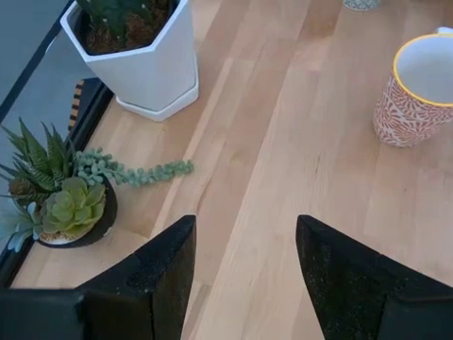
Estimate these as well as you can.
[request] Is a succulent visible? Format: JSON
[reply] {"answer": true}
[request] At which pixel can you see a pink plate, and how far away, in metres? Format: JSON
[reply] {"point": null, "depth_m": null}
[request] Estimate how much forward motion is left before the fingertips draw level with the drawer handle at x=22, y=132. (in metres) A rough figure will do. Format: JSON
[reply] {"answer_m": null}
